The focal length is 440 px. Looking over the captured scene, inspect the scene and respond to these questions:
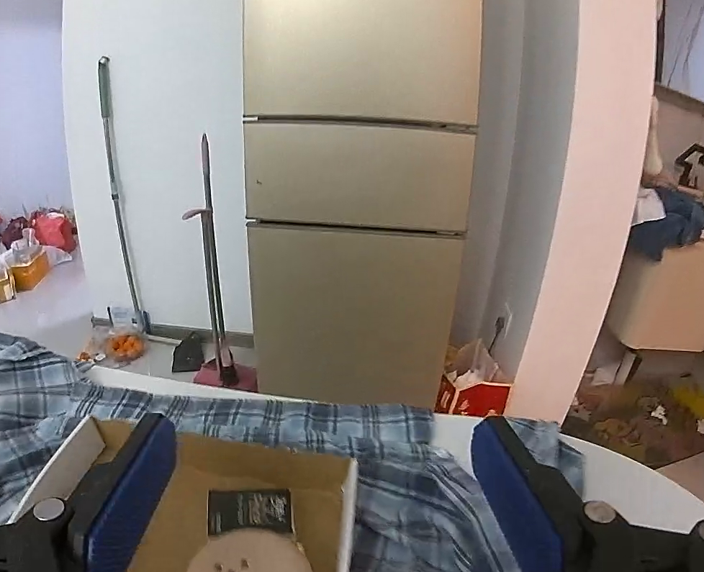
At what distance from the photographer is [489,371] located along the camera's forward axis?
135.7 centimetres

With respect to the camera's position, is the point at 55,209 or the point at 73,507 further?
the point at 55,209

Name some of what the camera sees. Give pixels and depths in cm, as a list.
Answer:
- white bench (652,498): 32.8 cm

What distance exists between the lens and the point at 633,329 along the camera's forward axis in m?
1.172

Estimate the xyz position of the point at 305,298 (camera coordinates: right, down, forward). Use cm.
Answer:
(-11.7, 3.3, 111.8)

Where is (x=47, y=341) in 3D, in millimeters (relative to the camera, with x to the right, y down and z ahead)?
(-1421, 252, 1713)

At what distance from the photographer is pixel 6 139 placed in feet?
7.432

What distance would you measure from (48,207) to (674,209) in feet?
12.195

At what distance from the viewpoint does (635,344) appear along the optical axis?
1.196 m

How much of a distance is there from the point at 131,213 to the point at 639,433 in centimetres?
219.0

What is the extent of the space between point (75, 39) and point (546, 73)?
5.501ft

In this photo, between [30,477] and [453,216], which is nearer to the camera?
[30,477]

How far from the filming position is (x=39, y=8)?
86.00 inches

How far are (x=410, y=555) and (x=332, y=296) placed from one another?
0.849 m

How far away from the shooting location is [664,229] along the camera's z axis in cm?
99.6

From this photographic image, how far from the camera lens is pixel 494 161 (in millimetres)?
1441

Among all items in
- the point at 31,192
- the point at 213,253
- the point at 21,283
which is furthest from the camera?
the point at 31,192

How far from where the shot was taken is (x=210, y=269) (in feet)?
4.274
